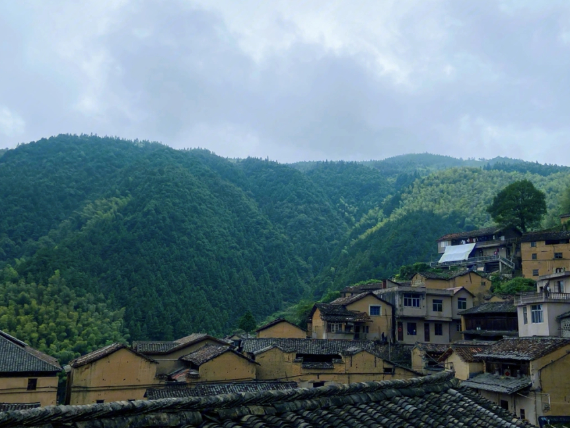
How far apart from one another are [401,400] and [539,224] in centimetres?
6858

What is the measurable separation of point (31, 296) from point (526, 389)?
203 ft

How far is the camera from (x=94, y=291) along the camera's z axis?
76236 millimetres

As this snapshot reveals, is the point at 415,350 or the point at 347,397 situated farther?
the point at 415,350

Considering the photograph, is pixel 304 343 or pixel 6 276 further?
pixel 6 276

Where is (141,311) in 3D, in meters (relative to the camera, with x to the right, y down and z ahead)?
(-22.15, 15.04, 76.14)

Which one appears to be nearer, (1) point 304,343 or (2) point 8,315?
(1) point 304,343

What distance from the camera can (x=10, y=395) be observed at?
2936 centimetres

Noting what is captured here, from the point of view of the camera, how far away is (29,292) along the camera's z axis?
220 ft

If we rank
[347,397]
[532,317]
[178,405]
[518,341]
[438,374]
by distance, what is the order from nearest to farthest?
[178,405]
[347,397]
[438,374]
[518,341]
[532,317]

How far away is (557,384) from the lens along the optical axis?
25288 mm

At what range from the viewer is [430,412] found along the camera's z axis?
22.0 ft

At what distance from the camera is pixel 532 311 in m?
36.1

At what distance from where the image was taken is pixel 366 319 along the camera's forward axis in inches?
1769

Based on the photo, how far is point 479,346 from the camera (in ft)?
109

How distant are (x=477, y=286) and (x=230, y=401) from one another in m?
49.4

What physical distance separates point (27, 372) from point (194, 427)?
29.8 m

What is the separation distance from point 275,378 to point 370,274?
4704cm

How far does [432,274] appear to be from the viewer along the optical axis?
54.4 m

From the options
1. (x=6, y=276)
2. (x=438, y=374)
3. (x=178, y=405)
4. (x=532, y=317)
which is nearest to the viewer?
(x=178, y=405)

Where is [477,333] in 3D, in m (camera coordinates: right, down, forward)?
(17.09, 10.60, 42.36)

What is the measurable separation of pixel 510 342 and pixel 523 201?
37992 mm

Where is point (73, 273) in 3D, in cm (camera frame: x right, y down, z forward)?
(-3266, 928, 7710)
